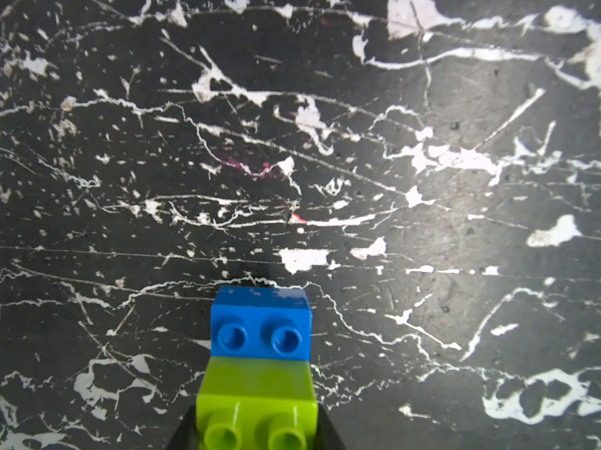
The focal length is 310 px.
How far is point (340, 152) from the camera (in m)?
0.12
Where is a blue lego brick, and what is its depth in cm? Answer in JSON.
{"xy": [261, 320], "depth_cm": 9.7}
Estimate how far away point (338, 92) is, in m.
0.12
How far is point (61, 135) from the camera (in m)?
0.12
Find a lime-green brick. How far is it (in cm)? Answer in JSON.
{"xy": [255, 399], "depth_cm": 8.0}
